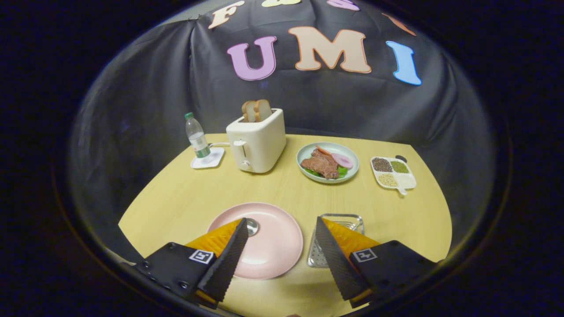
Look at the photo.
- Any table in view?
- Yes
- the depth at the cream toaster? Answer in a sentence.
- From where the picture was taken, the cream toaster is about 37.2 cm away.
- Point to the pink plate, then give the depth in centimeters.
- x=273, y=246, 25.0 cm
